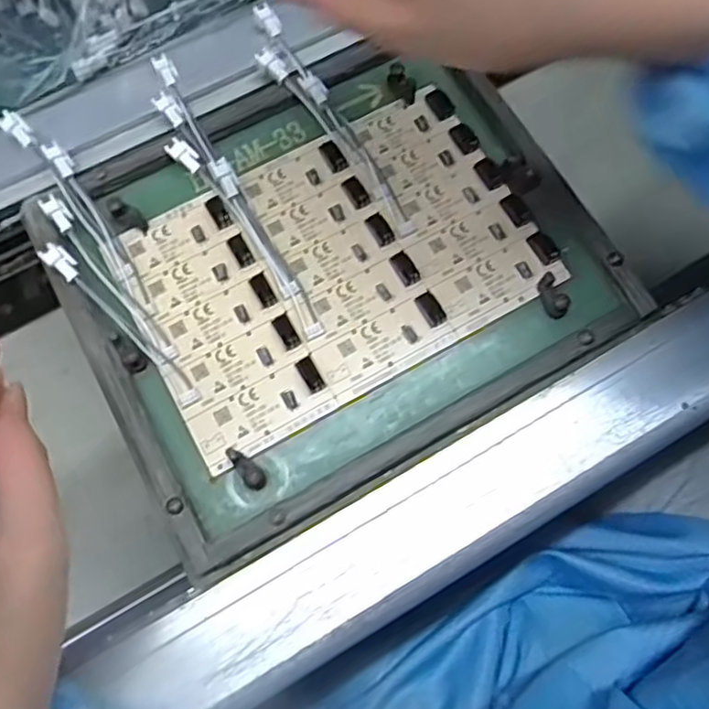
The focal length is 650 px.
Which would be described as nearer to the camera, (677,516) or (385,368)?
(385,368)

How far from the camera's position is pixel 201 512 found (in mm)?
286

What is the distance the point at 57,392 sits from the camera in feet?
1.296

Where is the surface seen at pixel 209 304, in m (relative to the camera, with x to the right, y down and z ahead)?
(-0.070, -0.024, 0.314)

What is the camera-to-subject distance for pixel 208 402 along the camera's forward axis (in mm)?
301

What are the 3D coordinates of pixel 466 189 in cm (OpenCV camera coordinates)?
(5.7, -8.4, 32.9)

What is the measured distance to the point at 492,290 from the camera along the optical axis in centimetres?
31.6

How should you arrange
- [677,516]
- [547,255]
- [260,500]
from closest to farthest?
[260,500]
[547,255]
[677,516]

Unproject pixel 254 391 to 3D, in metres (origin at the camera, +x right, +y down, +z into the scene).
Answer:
(-0.046, 0.017, 0.302)

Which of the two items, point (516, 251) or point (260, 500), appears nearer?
point (260, 500)

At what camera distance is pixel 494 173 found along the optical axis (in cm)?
33.0

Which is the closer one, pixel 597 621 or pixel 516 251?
pixel 516 251

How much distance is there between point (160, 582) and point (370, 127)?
243 millimetres

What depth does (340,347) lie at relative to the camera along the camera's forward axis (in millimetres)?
308

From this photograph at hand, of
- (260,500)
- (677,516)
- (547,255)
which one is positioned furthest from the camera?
(677,516)

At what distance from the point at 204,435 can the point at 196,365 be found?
3.3 cm

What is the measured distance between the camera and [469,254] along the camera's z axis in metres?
0.320

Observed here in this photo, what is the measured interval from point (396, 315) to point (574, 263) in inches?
3.61

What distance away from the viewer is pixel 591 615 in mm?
490

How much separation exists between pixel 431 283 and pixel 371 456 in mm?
89

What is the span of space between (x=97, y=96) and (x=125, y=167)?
54mm

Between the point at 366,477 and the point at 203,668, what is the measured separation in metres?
0.099

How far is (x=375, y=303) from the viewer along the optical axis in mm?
313
